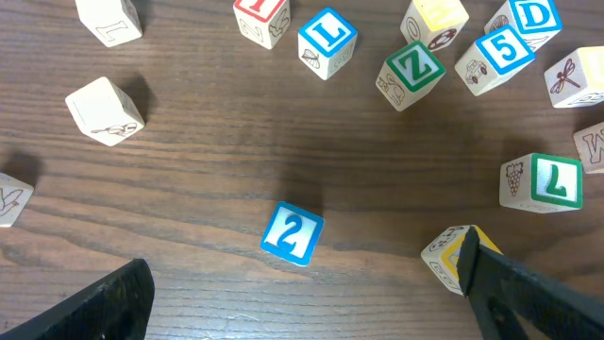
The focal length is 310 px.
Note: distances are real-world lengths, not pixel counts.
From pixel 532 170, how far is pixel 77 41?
13.47 inches

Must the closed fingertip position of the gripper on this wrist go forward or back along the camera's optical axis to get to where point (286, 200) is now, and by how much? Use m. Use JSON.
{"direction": "forward", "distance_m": 0.118}

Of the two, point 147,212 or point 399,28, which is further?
point 399,28

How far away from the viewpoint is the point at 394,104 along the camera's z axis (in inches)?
8.86

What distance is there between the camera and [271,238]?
0.580 ft

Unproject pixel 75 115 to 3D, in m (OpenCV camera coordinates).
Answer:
(-0.144, -0.034, 0.195)

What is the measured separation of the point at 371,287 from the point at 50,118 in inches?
10.34

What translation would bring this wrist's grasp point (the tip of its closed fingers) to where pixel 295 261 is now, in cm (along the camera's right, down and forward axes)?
(-0.2, 1.7, 7.8)

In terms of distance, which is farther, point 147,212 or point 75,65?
point 75,65

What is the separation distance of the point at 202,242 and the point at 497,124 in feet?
0.749

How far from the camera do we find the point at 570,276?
200 mm

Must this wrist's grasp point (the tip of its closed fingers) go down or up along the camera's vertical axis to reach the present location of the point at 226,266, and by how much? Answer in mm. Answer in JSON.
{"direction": "down", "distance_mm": 30}

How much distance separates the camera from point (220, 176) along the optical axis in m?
0.217

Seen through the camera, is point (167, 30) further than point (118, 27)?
Yes

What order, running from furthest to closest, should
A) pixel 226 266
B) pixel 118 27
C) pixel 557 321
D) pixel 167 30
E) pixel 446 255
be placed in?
pixel 167 30 → pixel 118 27 → pixel 226 266 → pixel 446 255 → pixel 557 321

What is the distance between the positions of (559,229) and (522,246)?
0.029 metres

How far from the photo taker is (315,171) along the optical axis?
217 millimetres

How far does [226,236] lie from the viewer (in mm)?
207

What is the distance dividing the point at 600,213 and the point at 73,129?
38.1 cm

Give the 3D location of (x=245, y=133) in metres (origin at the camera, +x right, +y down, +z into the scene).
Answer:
(-0.039, -0.026, 0.224)

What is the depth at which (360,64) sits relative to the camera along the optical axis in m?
0.237

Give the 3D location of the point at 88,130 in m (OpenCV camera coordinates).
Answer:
(-0.134, -0.024, 0.193)

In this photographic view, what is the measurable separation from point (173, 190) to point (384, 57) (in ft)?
0.615

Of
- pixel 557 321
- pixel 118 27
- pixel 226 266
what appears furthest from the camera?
pixel 118 27

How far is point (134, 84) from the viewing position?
0.234m

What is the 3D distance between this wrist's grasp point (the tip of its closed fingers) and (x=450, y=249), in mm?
119

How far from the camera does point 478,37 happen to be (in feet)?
0.795
